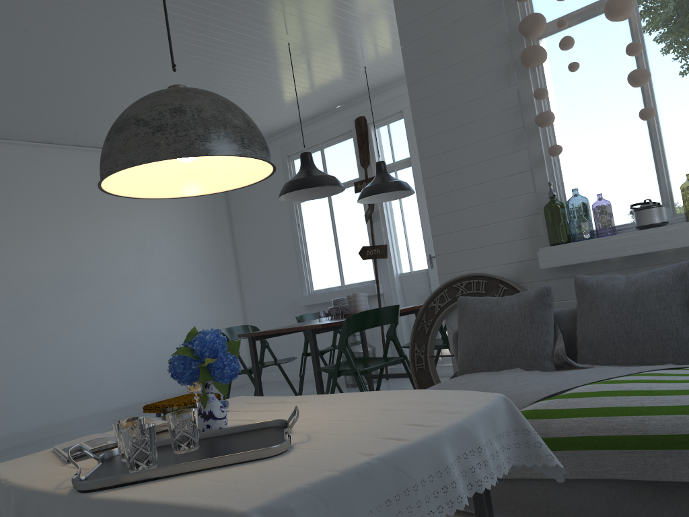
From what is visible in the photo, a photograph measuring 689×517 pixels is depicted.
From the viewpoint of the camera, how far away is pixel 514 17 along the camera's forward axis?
398 centimetres

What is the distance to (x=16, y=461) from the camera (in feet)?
6.77

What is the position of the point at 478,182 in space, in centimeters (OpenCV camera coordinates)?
(95, -62, 424)

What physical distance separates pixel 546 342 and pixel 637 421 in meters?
1.02

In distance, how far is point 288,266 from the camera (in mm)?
8960

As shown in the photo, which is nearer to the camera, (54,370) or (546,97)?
(546,97)

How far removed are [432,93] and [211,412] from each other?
10.6ft

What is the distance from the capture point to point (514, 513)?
2614mm

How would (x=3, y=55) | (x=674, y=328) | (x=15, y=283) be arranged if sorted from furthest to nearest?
(x=15, y=283) → (x=3, y=55) → (x=674, y=328)

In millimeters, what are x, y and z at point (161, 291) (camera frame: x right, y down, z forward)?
(-2658, 316, 8650)

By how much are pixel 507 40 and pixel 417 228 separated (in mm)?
3605

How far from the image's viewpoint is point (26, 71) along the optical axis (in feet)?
18.5

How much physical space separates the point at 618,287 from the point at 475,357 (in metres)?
0.89

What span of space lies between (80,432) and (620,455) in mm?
6571

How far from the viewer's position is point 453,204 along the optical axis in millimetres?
4382

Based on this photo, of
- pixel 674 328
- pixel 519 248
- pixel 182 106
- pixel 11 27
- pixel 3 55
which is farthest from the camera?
pixel 3 55

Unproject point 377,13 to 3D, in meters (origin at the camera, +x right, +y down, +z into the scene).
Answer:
(0.30, -2.38, 5.56)

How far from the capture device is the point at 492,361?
11.4ft

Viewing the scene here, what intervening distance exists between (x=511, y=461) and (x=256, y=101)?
630 centimetres

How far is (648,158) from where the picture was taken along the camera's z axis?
141 inches

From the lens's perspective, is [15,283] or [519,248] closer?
[519,248]

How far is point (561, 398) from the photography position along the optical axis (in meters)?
2.64

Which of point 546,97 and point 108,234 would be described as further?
point 108,234
